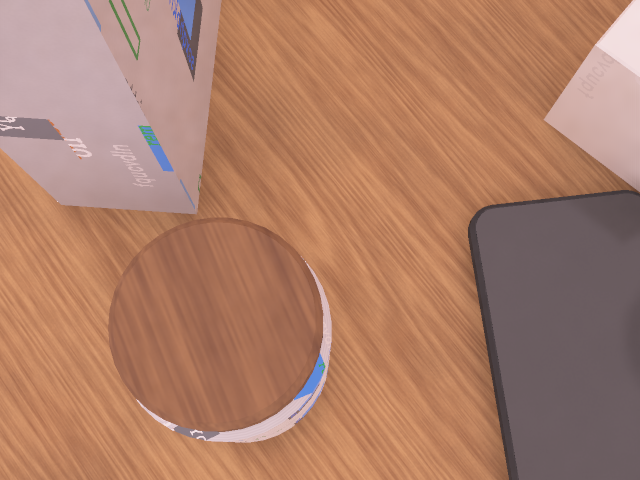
1. Which one's further back, the jar at (221, 331) or point (541, 35)?
The farther one is point (541, 35).
2. Which one's further back, point (43, 112) or point (513, 459)?
The farther one is point (513, 459).
3. Which one's further back, point (97, 52) or point (407, 77)?
The farther one is point (407, 77).
4. The jar at (221, 331) is how far from point (97, 52)?
It's about 3.0in.
